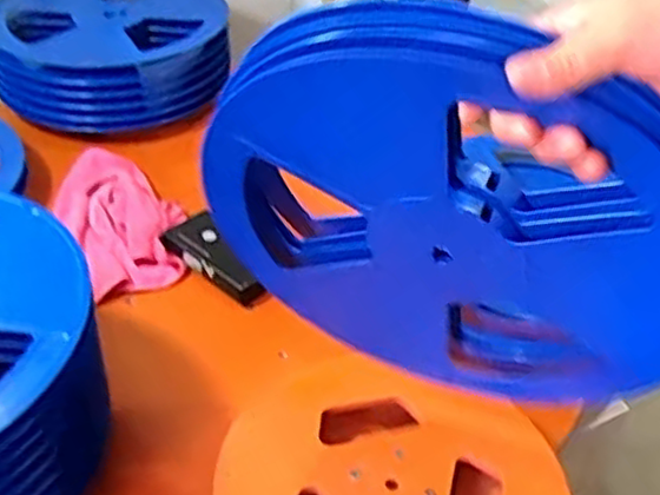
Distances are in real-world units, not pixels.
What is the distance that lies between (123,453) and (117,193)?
1.115 feet

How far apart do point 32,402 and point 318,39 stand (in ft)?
0.978

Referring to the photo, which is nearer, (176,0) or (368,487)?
(368,487)

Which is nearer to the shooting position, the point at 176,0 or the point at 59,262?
the point at 59,262

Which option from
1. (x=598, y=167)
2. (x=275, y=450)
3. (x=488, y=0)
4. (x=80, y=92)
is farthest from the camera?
(x=488, y=0)

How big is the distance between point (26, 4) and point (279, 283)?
0.694m

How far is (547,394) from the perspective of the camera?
58.7 cm

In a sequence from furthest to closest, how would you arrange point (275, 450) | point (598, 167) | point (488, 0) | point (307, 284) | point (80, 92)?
1. point (488, 0)
2. point (80, 92)
3. point (275, 450)
4. point (307, 284)
5. point (598, 167)

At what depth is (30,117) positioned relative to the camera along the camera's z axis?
3.353 feet

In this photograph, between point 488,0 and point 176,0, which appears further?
point 488,0

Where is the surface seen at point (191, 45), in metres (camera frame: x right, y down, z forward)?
(-0.174, -0.254, 1.022)

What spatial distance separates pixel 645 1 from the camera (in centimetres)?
36.3

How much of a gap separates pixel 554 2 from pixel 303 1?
2.001 ft

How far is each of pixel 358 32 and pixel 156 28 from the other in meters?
0.714

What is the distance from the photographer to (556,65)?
1.204ft

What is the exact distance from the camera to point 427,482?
65.8 centimetres

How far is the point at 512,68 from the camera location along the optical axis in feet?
1.217

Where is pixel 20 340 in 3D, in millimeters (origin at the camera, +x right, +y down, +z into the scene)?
(-221, 66, 586)

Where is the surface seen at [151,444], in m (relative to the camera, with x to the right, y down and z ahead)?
(-0.150, 0.166, 0.695)

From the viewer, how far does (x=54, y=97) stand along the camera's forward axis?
3.279 feet

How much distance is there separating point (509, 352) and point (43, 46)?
28.16 inches

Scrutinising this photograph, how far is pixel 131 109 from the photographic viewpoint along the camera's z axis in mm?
1028

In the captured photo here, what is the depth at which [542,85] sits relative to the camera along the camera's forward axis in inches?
14.52
